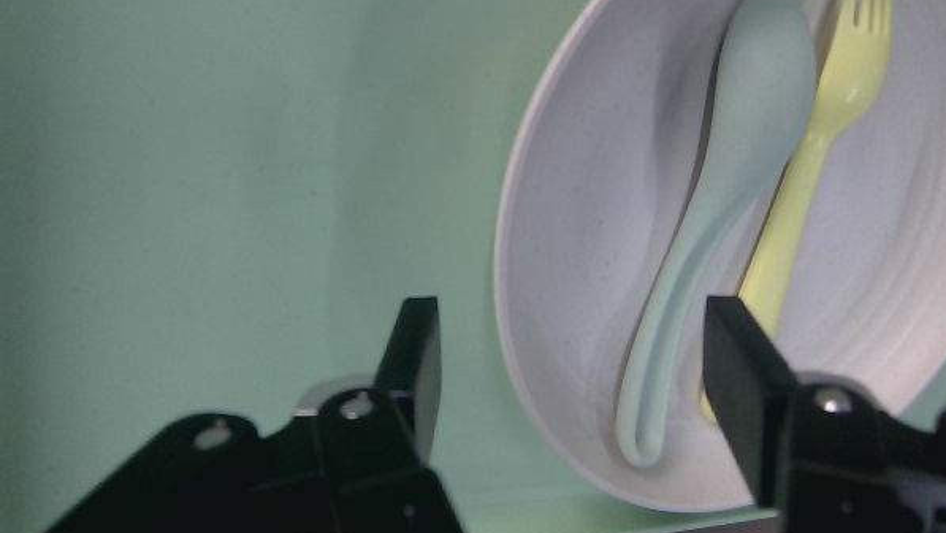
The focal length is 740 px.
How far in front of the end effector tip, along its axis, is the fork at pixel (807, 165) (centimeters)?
8.0 cm.
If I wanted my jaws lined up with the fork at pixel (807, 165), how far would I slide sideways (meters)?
0.076 m right.
